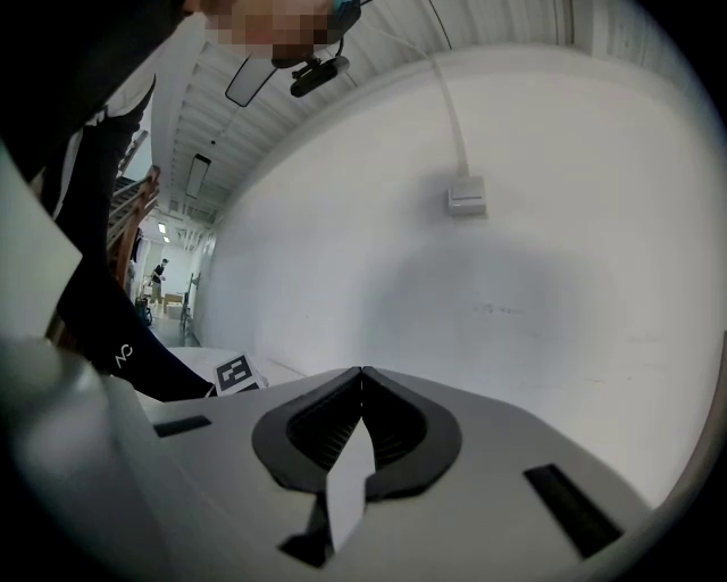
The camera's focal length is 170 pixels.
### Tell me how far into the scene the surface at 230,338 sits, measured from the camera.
Around 111.1 cm

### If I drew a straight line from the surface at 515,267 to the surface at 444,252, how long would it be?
Around 16.6 cm

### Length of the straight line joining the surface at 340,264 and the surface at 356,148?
Around 54.5 cm

